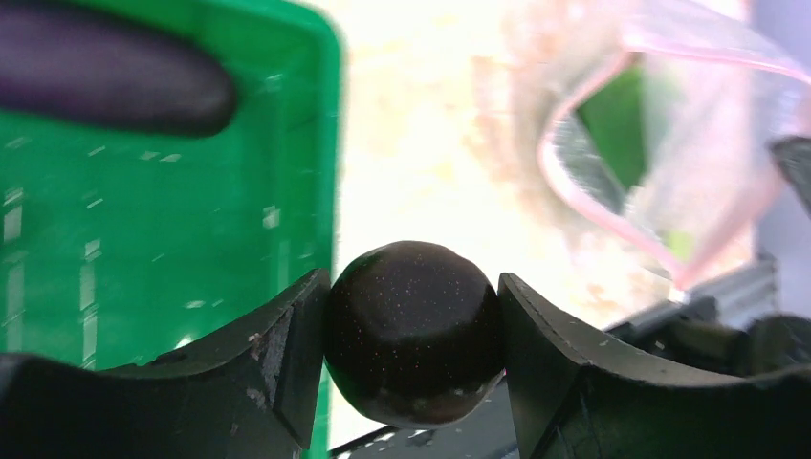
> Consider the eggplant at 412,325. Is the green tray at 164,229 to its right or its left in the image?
left
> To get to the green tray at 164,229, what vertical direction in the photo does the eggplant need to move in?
up
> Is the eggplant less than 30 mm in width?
no
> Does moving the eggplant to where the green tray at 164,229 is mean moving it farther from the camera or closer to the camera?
farther
